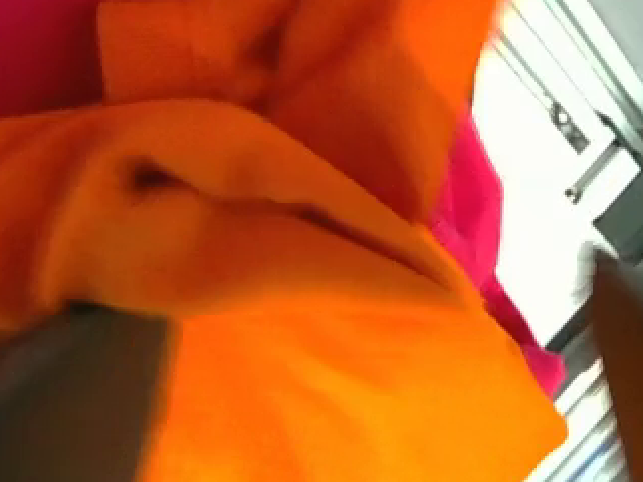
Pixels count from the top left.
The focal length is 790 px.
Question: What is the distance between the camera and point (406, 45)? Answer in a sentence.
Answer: From the viewpoint of this photo, point (406, 45) is 13.6 centimetres away.

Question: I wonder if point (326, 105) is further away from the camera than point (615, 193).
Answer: no

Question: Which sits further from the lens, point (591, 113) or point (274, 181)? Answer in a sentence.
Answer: Comparing point (274, 181) with point (591, 113), the object at greater depth is point (591, 113).

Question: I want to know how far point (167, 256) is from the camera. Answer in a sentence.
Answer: Point (167, 256) lies at roughly 12.4 centimetres from the camera.

